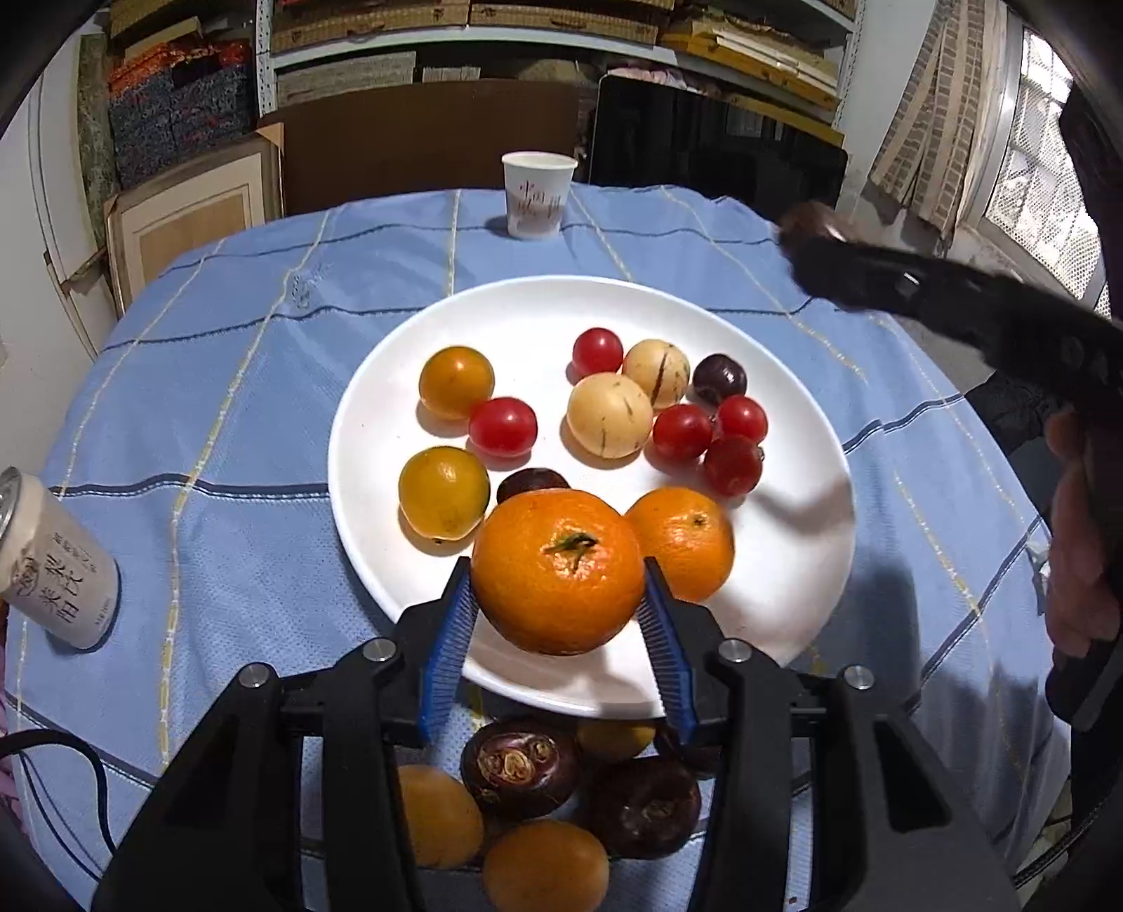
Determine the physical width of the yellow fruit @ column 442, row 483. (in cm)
I'd say 3.6cm.
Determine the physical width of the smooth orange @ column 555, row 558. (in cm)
I'd say 4.2cm.
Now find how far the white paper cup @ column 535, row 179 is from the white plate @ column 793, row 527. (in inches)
It comes to 13.9in.
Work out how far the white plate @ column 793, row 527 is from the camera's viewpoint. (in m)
Roughly 0.193m.
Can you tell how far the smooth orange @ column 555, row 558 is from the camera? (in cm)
Close to 9.4cm.
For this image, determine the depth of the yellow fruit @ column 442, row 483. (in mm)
It's 156mm away.
